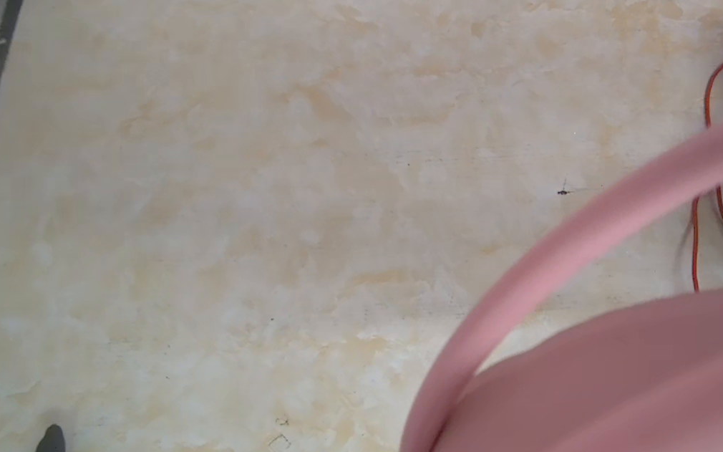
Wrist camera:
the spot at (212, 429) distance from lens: 38.3 cm.
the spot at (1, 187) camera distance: 46.6 cm.
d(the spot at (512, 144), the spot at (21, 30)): 50.7 cm.
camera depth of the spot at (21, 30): 52.3 cm.
